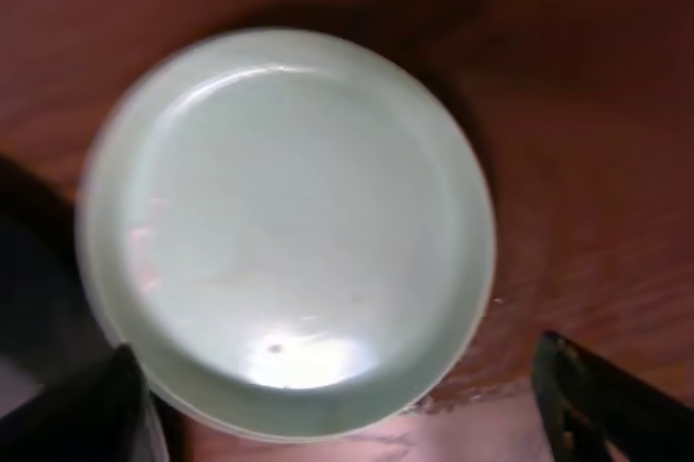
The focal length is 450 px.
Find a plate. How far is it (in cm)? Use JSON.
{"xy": [286, 225], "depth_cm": 22.4}
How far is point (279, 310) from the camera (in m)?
0.23
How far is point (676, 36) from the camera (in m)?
0.19
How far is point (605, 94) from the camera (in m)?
0.20
